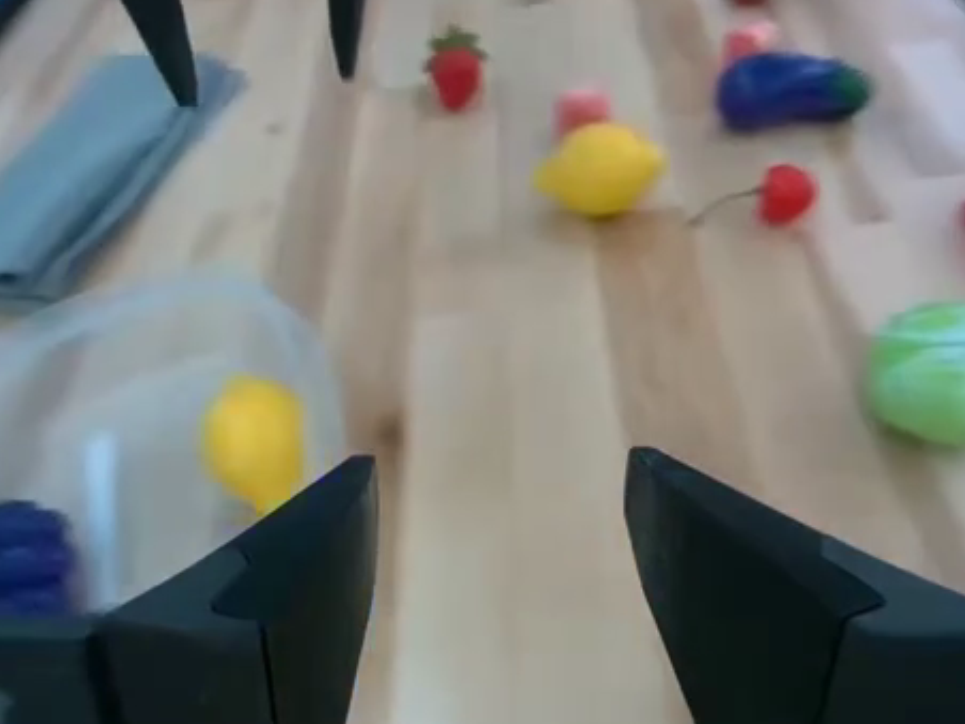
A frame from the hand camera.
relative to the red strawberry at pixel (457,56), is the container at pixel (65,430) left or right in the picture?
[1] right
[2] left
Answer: [2]
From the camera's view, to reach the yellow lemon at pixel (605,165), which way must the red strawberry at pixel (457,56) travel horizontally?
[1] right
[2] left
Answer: [1]
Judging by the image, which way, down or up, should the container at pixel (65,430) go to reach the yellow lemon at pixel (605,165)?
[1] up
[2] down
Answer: [1]
